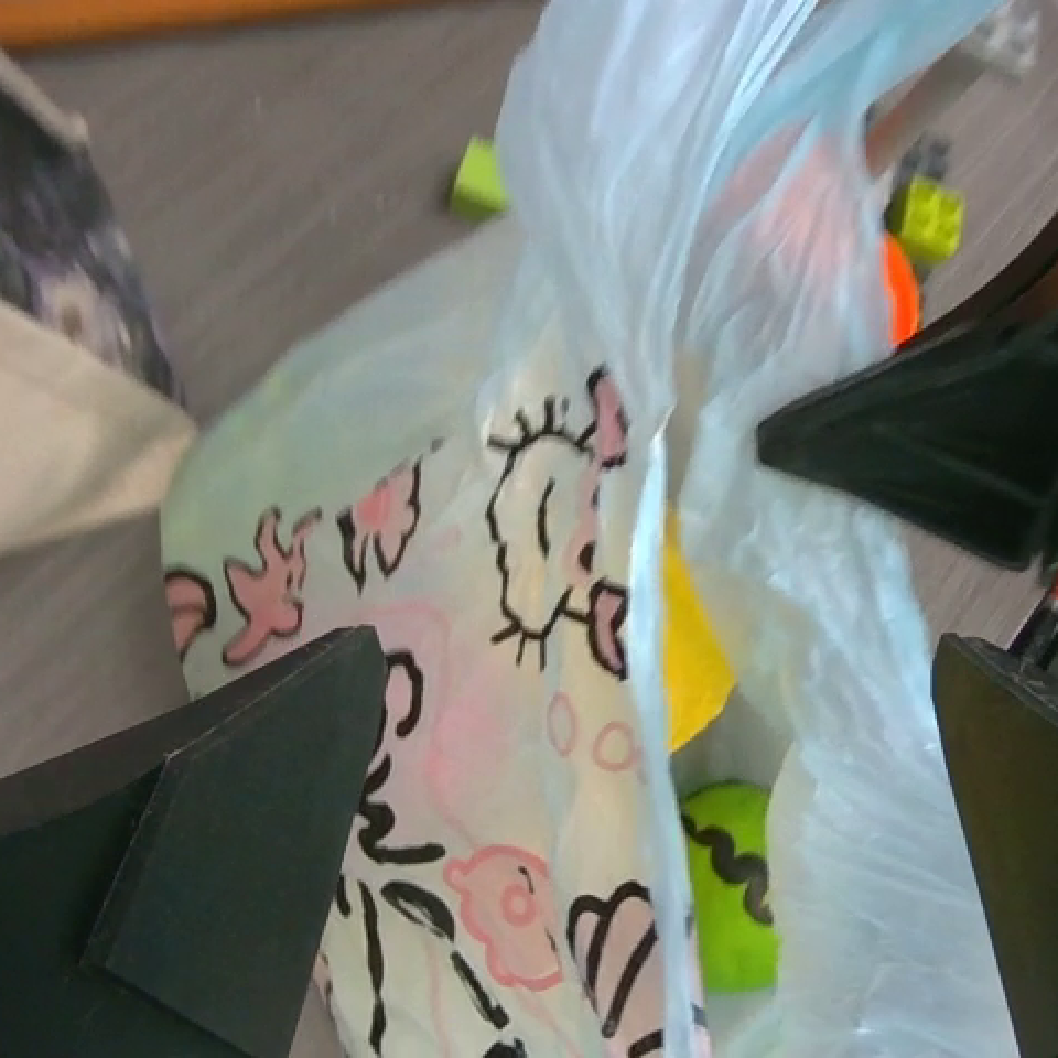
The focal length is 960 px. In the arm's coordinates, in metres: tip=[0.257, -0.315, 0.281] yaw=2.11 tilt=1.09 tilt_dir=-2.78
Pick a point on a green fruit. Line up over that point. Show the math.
Green fruit: pixel (735, 884)
Going straight down, the gripper lands at: (570, 666)
Error right in the picture ≈ 0.101 m
Error up in the picture ≈ -0.073 m
Picture right, in the arm's axes = (cos(yaw), sin(yaw)) = (cos(2.11), sin(2.11)) = (-0.513, 0.858)
Picture up, in the arm's axes = (-sin(yaw), cos(yaw)) = (-0.858, -0.513)
Move = error right * picture right + error up * picture up = 0.101 * (-0.513, 0.858) + (-0.073) * (-0.858, -0.513) = (0.011, 0.124) m
Goal = tip + move = (0.257, -0.315) + (0.011, 0.124) = (0.268, -0.191) m
Distance to move = sqrt(0.011^2 + 0.124^2) = 0.124 m
Lined up already (within 0.02 m)? 0.124 >= 0.02, so no
